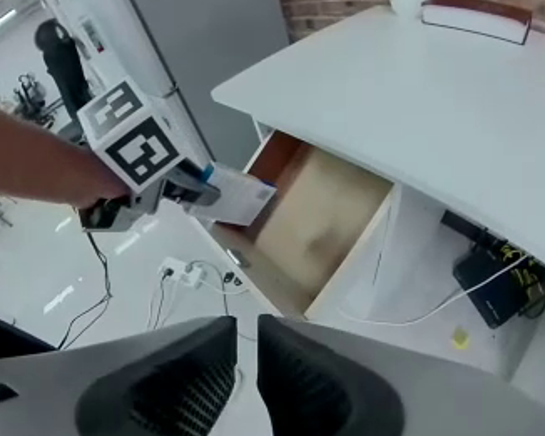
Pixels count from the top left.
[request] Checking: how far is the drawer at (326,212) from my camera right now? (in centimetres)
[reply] That's 55.6 cm.
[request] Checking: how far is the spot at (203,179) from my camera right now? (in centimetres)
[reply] That's 33.3 cm.
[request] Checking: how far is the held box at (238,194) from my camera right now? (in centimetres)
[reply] That's 38.9 cm.
